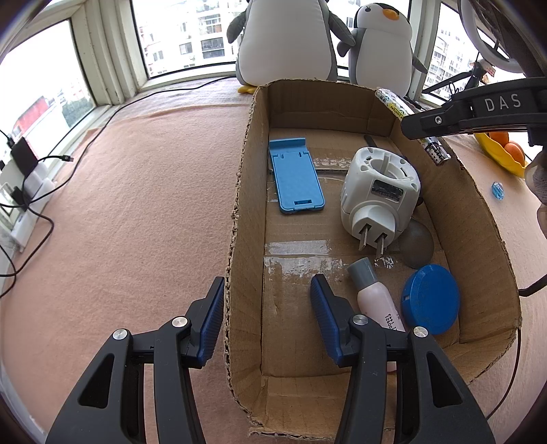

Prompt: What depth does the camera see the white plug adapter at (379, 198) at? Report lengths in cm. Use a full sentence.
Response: From the viewpoint of this photo, the white plug adapter at (379, 198) is 11.6 cm away.

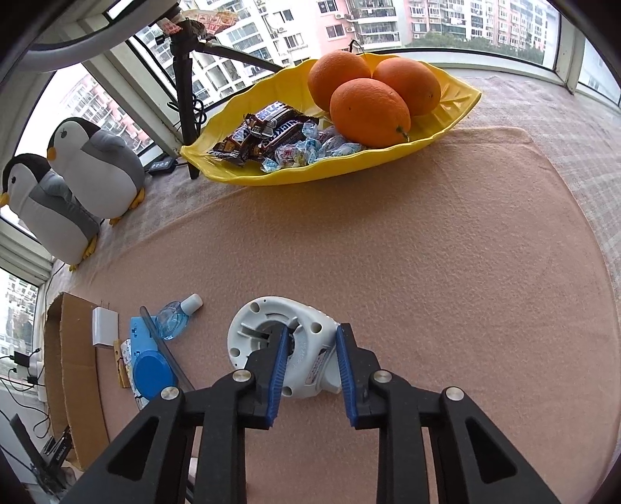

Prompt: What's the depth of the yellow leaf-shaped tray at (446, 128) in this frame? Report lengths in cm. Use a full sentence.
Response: The yellow leaf-shaped tray at (446, 128) appears at a camera distance of 15.5 cm.

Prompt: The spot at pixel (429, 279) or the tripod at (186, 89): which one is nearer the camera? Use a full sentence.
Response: Between the spot at pixel (429, 279) and the tripod at (186, 89), the one closer to the camera is the spot at pixel (429, 279).

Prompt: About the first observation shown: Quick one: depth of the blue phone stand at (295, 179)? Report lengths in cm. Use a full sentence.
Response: The camera depth at the blue phone stand at (295, 179) is 17.1 cm.

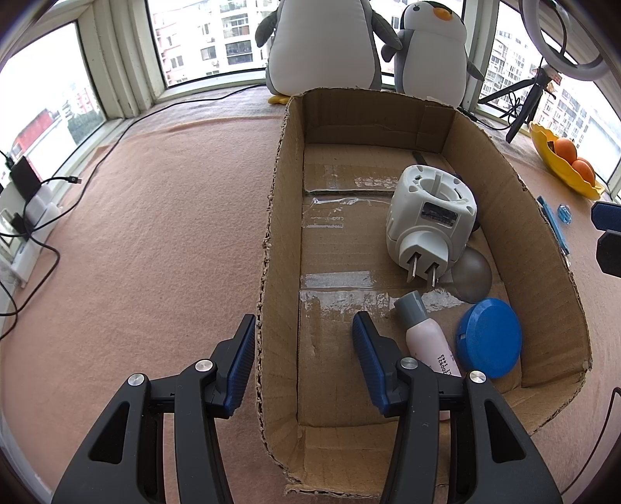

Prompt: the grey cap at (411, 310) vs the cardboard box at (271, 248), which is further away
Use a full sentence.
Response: Between the grey cap at (411, 310) and the cardboard box at (271, 248), the one lying at greater depth is the grey cap.

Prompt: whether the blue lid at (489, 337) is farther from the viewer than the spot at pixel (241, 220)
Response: No

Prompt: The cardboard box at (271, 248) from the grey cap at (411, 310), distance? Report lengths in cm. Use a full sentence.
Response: The segment joining the cardboard box at (271, 248) and the grey cap at (411, 310) has a length of 7.8 cm.

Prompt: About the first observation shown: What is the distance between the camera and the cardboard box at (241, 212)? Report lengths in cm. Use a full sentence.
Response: The camera's distance to the cardboard box at (241, 212) comes out to 9.5 cm.

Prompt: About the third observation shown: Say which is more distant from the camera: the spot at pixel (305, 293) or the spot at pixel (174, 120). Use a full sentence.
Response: Of the spot at pixel (305, 293) and the spot at pixel (174, 120), the one with the larger depth is the spot at pixel (174, 120).

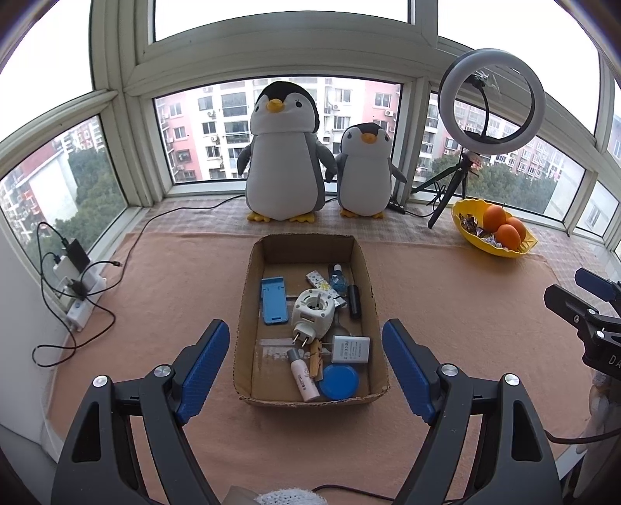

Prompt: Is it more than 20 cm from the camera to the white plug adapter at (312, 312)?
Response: Yes

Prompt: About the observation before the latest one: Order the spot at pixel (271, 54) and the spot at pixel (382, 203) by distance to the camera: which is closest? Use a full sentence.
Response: Of the spot at pixel (271, 54) and the spot at pixel (382, 203), the one in front from the camera's view is the spot at pixel (382, 203).

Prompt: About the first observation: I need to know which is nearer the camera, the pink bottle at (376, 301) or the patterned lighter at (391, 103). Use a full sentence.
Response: Between the pink bottle at (376, 301) and the patterned lighter at (391, 103), the one closer to the camera is the pink bottle.

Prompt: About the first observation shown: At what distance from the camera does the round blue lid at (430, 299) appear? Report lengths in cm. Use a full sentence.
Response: Judging by eye, the round blue lid at (430, 299) is 10.0 cm from the camera.

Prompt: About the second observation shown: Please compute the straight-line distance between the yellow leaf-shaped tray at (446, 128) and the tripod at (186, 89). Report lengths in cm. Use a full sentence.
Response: From the yellow leaf-shaped tray at (446, 128) to the tripod at (186, 89) it is 26.9 cm.

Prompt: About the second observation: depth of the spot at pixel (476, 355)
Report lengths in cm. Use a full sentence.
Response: The photo places the spot at pixel (476, 355) at a depth of 12.5 cm.

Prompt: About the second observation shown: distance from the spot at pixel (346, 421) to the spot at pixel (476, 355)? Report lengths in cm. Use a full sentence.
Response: Between the spot at pixel (346, 421) and the spot at pixel (476, 355), the distance is 9.8 cm.

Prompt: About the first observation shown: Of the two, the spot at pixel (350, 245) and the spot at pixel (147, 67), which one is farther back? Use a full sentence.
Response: Out of the spot at pixel (350, 245) and the spot at pixel (147, 67), the one further from the camera is the spot at pixel (147, 67).

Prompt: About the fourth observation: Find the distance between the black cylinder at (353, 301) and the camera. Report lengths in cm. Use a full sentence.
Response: The black cylinder at (353, 301) lies at roughly 35.3 cm from the camera.

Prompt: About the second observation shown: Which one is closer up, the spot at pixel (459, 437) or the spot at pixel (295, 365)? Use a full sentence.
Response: Out of the spot at pixel (459, 437) and the spot at pixel (295, 365), closest to the camera is the spot at pixel (459, 437).

